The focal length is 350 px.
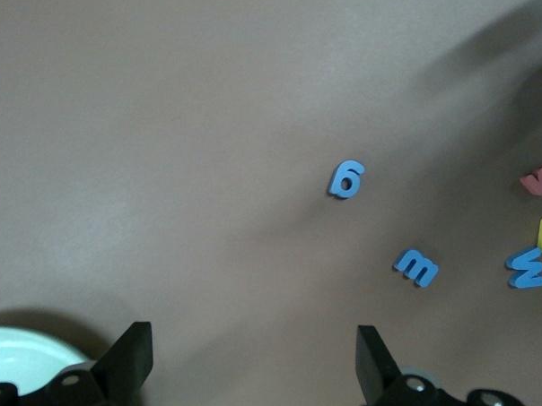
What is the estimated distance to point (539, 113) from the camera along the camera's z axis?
32.3 centimetres

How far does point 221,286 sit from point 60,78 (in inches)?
8.65

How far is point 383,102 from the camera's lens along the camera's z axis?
310 mm

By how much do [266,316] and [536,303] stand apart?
0.270 meters

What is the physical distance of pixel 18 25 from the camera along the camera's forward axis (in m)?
0.282

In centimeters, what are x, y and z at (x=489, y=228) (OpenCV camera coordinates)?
(21.0, 2.5, 32.8)

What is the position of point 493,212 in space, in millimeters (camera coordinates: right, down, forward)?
(214, 9, 327)

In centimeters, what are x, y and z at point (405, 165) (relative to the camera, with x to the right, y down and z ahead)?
(12.3, -3.4, 31.7)

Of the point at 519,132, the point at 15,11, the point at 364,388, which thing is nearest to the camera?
the point at 364,388

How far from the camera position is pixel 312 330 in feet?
1.056

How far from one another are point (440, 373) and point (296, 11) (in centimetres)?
36.6

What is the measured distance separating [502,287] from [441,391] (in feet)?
0.948

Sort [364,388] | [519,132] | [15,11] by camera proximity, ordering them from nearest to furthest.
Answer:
[364,388], [15,11], [519,132]

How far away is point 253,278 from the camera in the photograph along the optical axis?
1.028 feet

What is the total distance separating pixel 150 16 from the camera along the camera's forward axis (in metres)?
0.289

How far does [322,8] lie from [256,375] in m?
0.334

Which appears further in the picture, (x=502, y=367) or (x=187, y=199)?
(x=502, y=367)

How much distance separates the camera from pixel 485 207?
12.84 inches

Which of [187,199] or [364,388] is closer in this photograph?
[364,388]

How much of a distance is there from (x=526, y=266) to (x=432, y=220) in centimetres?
10.4

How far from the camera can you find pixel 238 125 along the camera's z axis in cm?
30.2

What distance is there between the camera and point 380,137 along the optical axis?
31.3 cm
